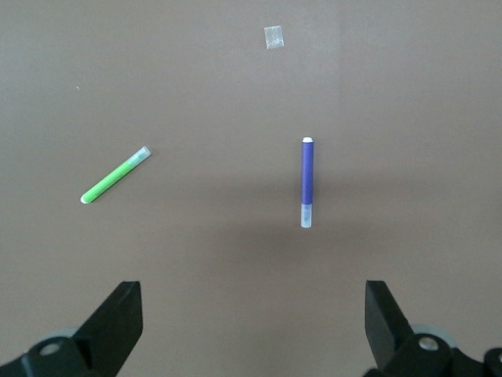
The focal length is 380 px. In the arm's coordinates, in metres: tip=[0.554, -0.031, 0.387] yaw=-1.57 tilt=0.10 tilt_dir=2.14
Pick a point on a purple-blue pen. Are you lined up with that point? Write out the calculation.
Purple-blue pen: at (308, 144)
Going straight down, the gripper lands at: (293, 150)
Error right in the image ≈ 0.022 m
Error up in the image ≈ 0.009 m
Image right, in the arm's axes = (cos(yaw), sin(yaw)) = (cos(-1.57), sin(-1.57)) = (0.001, -1.000)
Image up, in the arm's axes = (-sin(yaw), cos(yaw)) = (1.000, 0.001)
Move = error right × image right + error up × image up = 0.022 × (0.001, -1.000) + 0.009 × (1.000, 0.001) = (0.009, -0.022) m
Goal = tip + move = (0.554, -0.031) + (0.009, -0.022) = (0.563, -0.053) m
Distance to move = √(0.009² + (-0.022)²) = 0.024 m
Lined up (within 0.02 m)? 0.024 ≥ 0.02, so no
